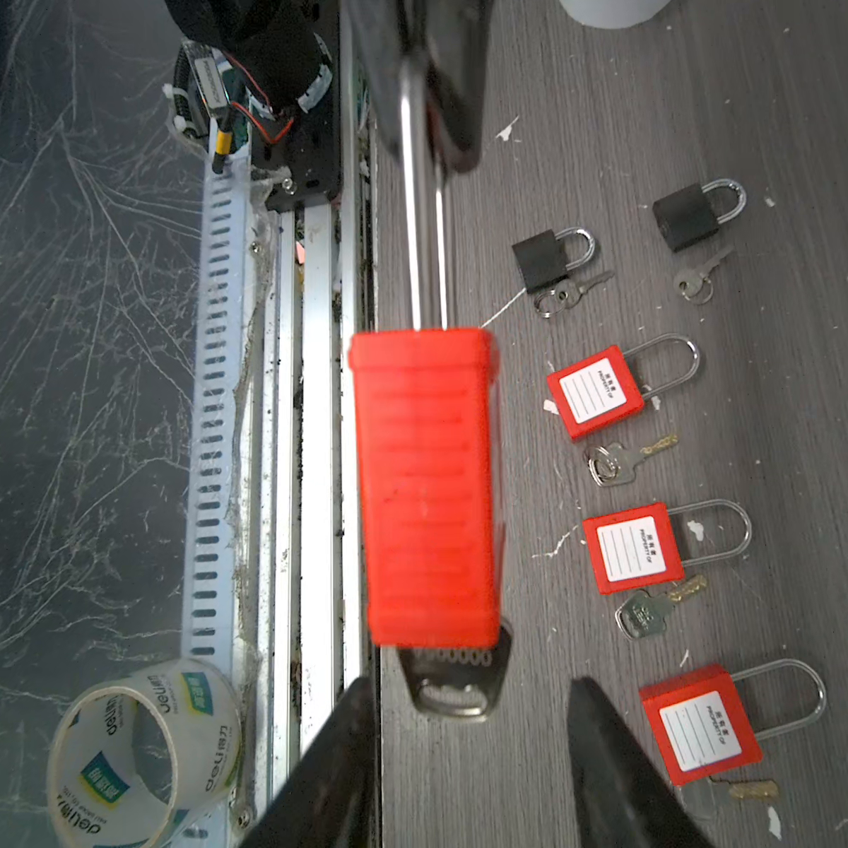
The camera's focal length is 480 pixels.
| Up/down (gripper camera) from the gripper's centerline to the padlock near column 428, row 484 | Up |
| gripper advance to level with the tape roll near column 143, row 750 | 126 mm |
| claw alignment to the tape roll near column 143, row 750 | Left by 210 mm and down by 223 mm |
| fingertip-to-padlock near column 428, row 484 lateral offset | Left by 6 mm |
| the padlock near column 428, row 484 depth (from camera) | 70 mm |
